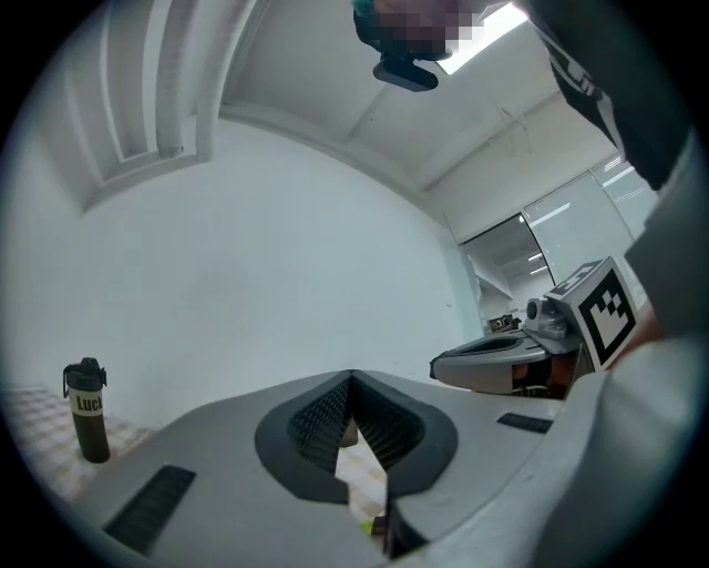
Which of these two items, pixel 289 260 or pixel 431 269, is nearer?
pixel 289 260

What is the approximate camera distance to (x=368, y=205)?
116.7 cm

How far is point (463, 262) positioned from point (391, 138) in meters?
1.98

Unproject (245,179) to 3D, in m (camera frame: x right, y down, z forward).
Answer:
(-0.551, -0.522, 0.659)

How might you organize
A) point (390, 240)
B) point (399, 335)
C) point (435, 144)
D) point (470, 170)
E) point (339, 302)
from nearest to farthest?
point (339, 302), point (399, 335), point (390, 240), point (435, 144), point (470, 170)

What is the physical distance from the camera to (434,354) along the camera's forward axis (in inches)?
40.39

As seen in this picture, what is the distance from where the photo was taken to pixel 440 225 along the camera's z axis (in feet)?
6.76

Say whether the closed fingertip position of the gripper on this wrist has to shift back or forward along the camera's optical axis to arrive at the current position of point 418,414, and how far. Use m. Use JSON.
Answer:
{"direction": "back", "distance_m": 0.059}

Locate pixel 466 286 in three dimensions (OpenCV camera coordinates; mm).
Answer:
(1377, 34, 1855)

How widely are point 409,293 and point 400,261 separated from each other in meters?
0.24

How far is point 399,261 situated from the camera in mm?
1135

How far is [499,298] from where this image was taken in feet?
12.81

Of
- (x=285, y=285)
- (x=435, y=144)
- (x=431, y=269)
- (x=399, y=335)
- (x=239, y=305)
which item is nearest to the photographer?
(x=239, y=305)

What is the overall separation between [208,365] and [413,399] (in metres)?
0.61

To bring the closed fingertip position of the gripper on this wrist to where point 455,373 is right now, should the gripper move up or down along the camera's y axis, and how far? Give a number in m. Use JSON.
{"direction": "down", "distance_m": 0.021}

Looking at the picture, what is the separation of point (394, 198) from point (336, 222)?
3.015 ft

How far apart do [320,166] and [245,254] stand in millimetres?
863

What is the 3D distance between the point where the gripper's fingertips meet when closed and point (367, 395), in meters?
0.03

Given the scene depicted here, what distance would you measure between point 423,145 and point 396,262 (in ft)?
6.95

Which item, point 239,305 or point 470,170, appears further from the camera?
point 470,170

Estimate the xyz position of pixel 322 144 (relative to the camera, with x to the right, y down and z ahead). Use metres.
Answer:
(-0.349, -1.464, 1.436)

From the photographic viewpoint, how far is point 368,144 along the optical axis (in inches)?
73.32

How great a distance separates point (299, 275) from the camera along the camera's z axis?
675mm

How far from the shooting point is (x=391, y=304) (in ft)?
3.07

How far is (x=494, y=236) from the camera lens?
2.78 meters

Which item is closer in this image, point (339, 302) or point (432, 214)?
point (339, 302)

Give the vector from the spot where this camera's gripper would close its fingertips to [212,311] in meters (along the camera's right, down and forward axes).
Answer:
(-0.481, 0.036, 0.334)
